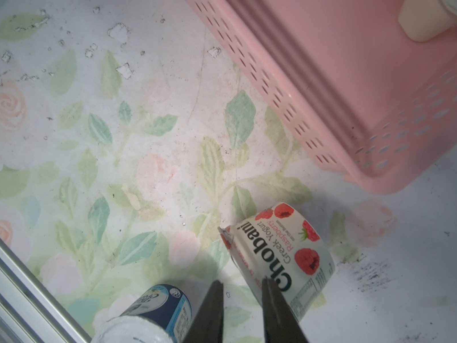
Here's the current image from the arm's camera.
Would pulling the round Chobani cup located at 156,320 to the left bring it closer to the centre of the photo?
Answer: no
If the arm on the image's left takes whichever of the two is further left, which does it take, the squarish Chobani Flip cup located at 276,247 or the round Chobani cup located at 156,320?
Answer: the round Chobani cup
